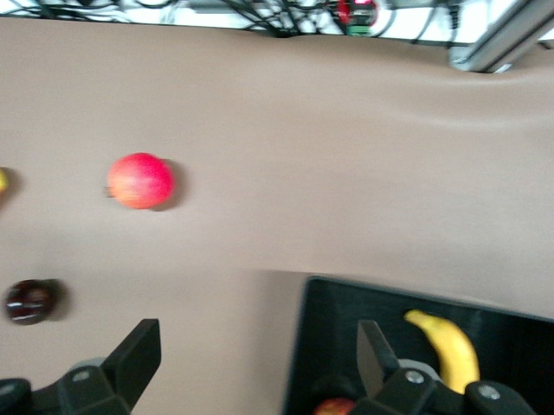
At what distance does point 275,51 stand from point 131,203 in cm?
29.9

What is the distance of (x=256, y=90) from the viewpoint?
0.490m

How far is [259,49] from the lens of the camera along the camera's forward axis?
19.42 inches

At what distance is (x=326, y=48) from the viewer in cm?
49.0

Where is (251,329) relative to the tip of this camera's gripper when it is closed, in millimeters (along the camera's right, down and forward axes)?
(-29, 105, 306)

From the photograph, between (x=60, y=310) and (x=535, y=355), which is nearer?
(x=535, y=355)

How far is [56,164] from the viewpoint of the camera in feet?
1.620

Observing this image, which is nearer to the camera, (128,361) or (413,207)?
(128,361)

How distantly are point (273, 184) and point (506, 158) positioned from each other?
334 mm

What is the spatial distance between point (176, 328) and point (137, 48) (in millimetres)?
418

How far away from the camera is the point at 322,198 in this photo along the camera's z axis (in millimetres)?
477

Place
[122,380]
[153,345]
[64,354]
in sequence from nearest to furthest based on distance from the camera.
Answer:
[122,380]
[153,345]
[64,354]

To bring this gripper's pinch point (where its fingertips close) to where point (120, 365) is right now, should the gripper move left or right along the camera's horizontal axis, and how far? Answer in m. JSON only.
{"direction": "left", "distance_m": 0.044}

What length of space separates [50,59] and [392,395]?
625mm

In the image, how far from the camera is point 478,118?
1.562ft

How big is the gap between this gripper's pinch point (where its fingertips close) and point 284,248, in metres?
0.311

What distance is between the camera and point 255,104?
0.488 meters

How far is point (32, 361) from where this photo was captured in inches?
18.90

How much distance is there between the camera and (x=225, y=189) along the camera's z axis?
48.3 cm

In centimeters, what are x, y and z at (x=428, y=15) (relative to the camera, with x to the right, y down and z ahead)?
(21.8, -28.7, 48.6)

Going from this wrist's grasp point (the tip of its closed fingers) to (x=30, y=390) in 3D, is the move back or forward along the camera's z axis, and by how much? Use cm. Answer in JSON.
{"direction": "back", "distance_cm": 6.3}

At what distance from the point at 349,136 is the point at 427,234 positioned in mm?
177

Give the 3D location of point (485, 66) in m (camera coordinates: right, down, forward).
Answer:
(0.283, -0.201, 0.459)

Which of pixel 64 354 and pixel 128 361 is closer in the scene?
pixel 128 361

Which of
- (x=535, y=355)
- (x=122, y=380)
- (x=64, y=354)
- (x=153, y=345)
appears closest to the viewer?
(x=122, y=380)

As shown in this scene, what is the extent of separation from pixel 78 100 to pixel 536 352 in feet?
2.385

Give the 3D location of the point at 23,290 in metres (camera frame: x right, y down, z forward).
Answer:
(-0.338, 0.105, 0.438)
